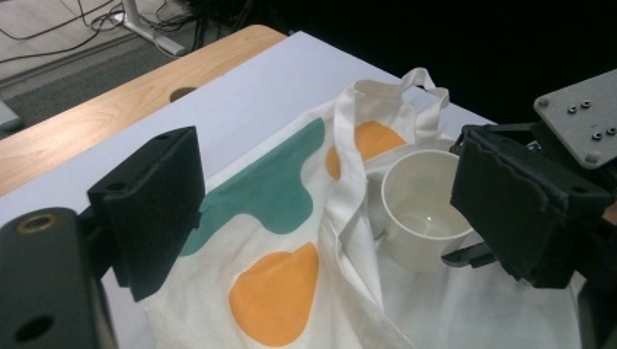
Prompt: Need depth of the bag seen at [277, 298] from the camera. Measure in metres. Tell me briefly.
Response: The bag seen at [277, 298] has a depth from the camera of 0.254 m.

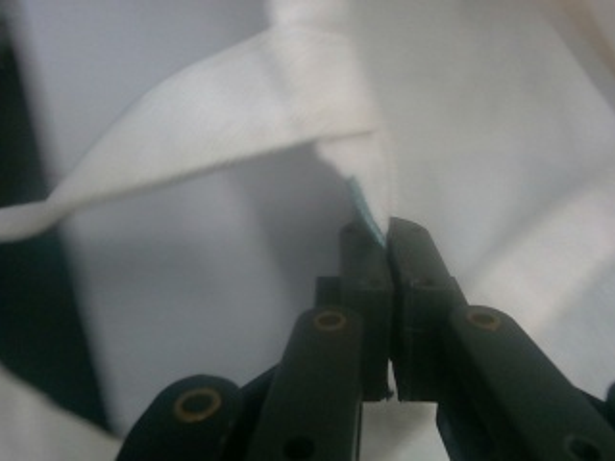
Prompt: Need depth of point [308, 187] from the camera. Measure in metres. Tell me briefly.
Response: Point [308, 187] has a depth from the camera of 0.128 m.

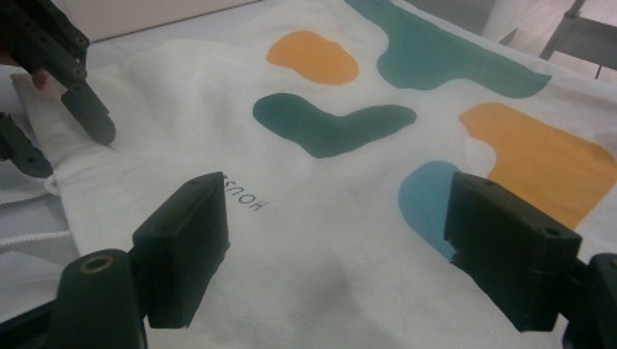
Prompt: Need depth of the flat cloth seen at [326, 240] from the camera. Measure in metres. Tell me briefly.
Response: The flat cloth seen at [326, 240] has a depth from the camera of 0.156 m.

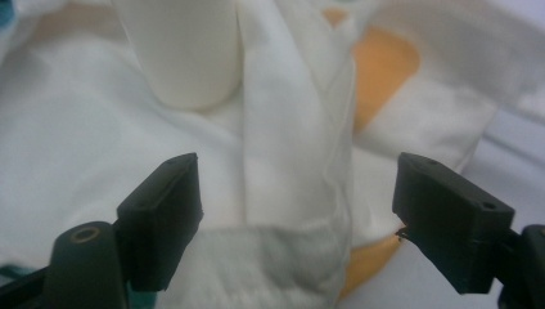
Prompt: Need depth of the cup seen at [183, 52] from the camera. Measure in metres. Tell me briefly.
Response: The cup seen at [183, 52] has a depth from the camera of 0.158 m.

